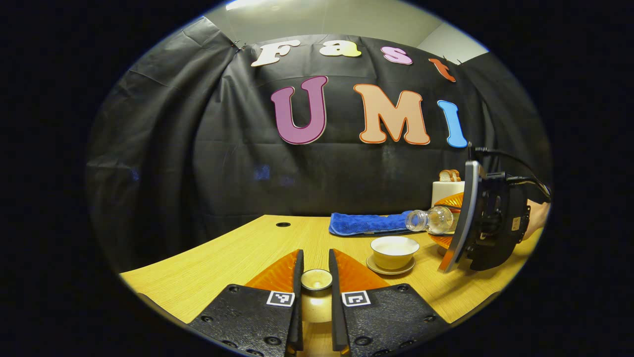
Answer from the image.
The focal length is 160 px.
Answer this for the image: pixel (x=192, y=209) closer to the camera than pixel (x=240, y=157)?
A) Yes
B) No
=> A
From the camera, how far is pixel (x=421, y=279)?
A) 6.7 in
B) 3.6 in
=> A
I want to know how far pixel (x=281, y=215) is from pixel (x=192, y=209).
A) 24.2 in
B) 15.8 in
=> B
Let me know the depth of pixel (x=408, y=151).
A) 158.1 in
B) 23.1 in
C) 43.9 in
D) 83.3 in
=> B
Please tell me the depth of pixel (x=245, y=186) as seen from the camera.
A) 25.9 in
B) 5.9 in
C) 12.3 in
D) 54.5 in
=> A
Now find how far pixel (x=408, y=151) is from pixel (x=421, y=279).
A) 5.0 in
B) 22.7 in
C) 10.7 in
D) 2.4 in
=> B
distance camera pixel (x=281, y=215)
A) 13.7 in
B) 26.7 in
=> B
How far is pixel (x=390, y=111) from me, looking through this camera?
A) 22.2 in
B) 3.2 in
C) 11.7 in
D) 6.1 in
=> A
